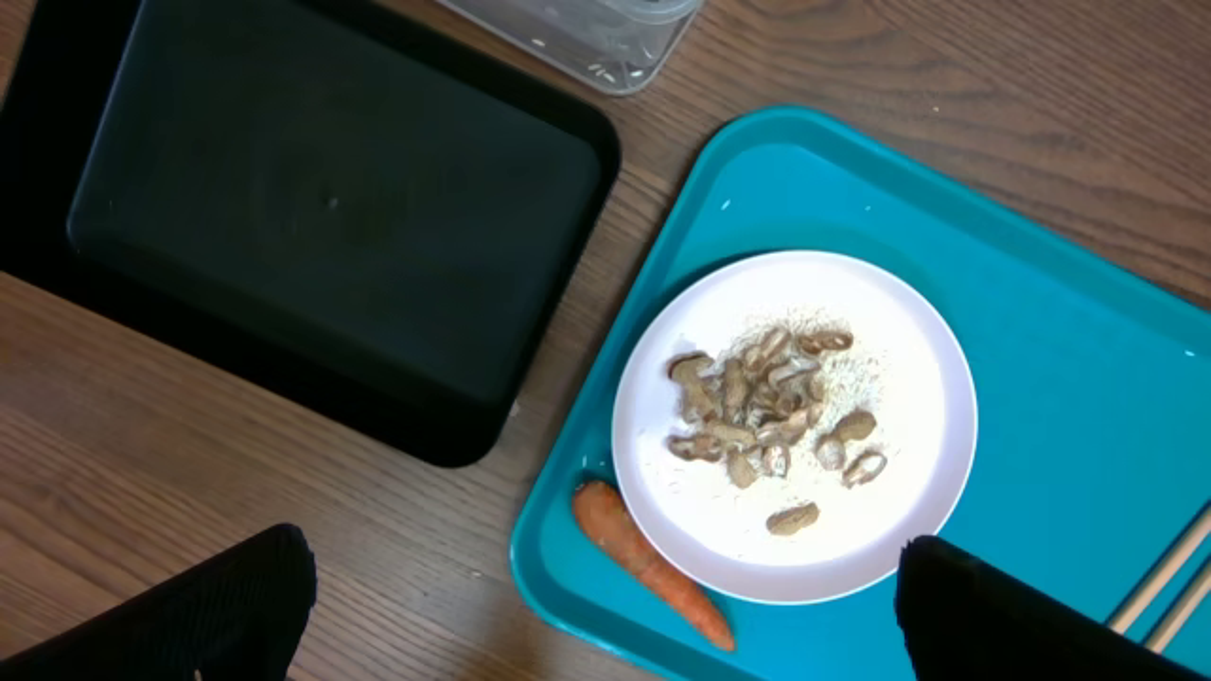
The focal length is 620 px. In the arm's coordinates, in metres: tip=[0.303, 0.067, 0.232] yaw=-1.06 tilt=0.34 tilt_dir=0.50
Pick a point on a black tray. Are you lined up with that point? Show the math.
Black tray: at (89, 197)
Where the gripper would land: (603, 359)
Error right in the image ≈ -0.273 m
Error up in the image ≈ 0.082 m
Image right, in the arm's axes = (cos(yaw), sin(yaw)) = (cos(-1.06), sin(-1.06)) = (0.489, -0.872)
Image up, in the arm's axes = (-sin(yaw), cos(yaw)) = (0.872, 0.489)
Move = error right × image right + error up × image up = -0.273 × (0.489, -0.872) + 0.082 × (0.872, 0.489) = (-0.062, 0.278) m
Goal = tip + move = (0.303, 0.067) + (-0.062, 0.278) = (0.241, 0.345) m
Length of the move = √((-0.062)² + 0.278²) = 0.285 m
Lined up (within 0.02 m)? 0.285 ≥ 0.02, so no
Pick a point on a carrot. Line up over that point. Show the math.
Carrot: at (602, 519)
Where the gripper would land: (603, 359)
Error right in the image ≈ 0.001 m
Error up in the image ≈ -0.080 m
Image right, in the arm's axes = (cos(yaw), sin(yaw)) = (cos(-1.06), sin(-1.06)) = (0.489, -0.872)
Image up, in the arm's axes = (-sin(yaw), cos(yaw)) = (0.872, 0.489)
Move = error right × image right + error up × image up = 0.001 × (0.489, -0.872) + (-0.080) × (0.872, 0.489) = (-0.069, -0.040) m
Goal = tip + move = (0.303, 0.067) + (-0.069, -0.040) = (0.234, 0.027) m
Length of the move = √((-0.069)² + (-0.040)²) = 0.080 m
Lined up before the move (within 0.02 m)? 0.080 ≥ 0.02, so no
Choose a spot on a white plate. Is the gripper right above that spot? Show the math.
White plate: at (788, 286)
Where the gripper would land: (603, 359)
Error right in the image ≈ 0.094 m
Error up in the image ≈ 0.038 m
Image right, in the arm's axes = (cos(yaw), sin(yaw)) = (cos(-1.06), sin(-1.06)) = (0.489, -0.872)
Image up, in the arm's axes = (-sin(yaw), cos(yaw)) = (0.872, 0.489)
Move = error right × image right + error up × image up = 0.094 × (0.489, -0.872) + 0.038 × (0.872, 0.489) = (0.079, -0.063) m
Goal = tip + move = (0.303, 0.067) + (0.079, -0.063) = (0.382, 0.004) m
Length of the move = √(0.079² + (-0.063)²) = 0.101 m
Lined up (within 0.02 m)? 0.101 ≥ 0.02, so no
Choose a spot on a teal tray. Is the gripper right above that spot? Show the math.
Teal tray: at (1087, 347)
Where the gripper would land: (603, 359)
Error right in the image ≈ 0.259 m
Error up in the image ≈ 0.007 m
Image right, in the arm's axes = (cos(yaw), sin(yaw)) = (cos(-1.06), sin(-1.06)) = (0.489, -0.872)
Image up, in the arm's axes = (-sin(yaw), cos(yaw)) = (0.872, 0.489)
Move = error right × image right + error up × image up = 0.259 × (0.489, -0.872) + 0.007 × (0.872, 0.489) = (0.133, -0.222) m
Goal = tip + move = (0.303, 0.067) + (0.133, -0.222) = (0.436, -0.155) m
Length of the move = √(0.133² + (-0.222)²) = 0.259 m
Lined up (within 0.02 m)? 0.259 ≥ 0.02, so no
